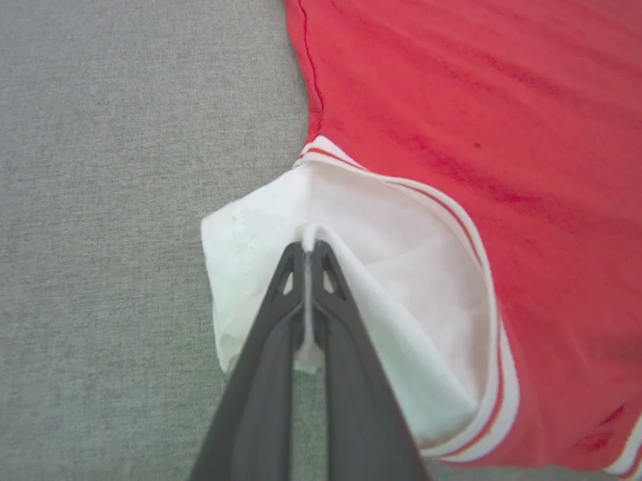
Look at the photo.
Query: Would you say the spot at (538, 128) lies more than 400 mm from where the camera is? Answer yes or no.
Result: No.
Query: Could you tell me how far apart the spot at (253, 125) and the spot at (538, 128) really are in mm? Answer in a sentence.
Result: In the real scene, the spot at (253, 125) and the spot at (538, 128) are separated by 151 mm, point to point.
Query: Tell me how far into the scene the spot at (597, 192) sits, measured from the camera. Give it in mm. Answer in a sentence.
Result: From the viewpoint of this photo, the spot at (597, 192) is 165 mm away.
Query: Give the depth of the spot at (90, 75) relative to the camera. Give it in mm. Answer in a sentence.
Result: The camera sees the spot at (90, 75) at a depth of 165 mm.
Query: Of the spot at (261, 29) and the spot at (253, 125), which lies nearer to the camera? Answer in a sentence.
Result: Comparing how far the spot at (261, 29) and the spot at (253, 125) are from the camera, the nearer is the spot at (253, 125).
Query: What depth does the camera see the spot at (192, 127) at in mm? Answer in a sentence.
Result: The distance from the camera to the spot at (192, 127) is 157 mm.
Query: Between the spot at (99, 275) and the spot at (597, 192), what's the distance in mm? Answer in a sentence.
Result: The Euclidean distance from the spot at (99, 275) to the spot at (597, 192) measures 234 mm.
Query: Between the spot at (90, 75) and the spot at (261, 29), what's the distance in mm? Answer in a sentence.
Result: The actual distance between the spot at (90, 75) and the spot at (261, 29) is close to 102 mm.
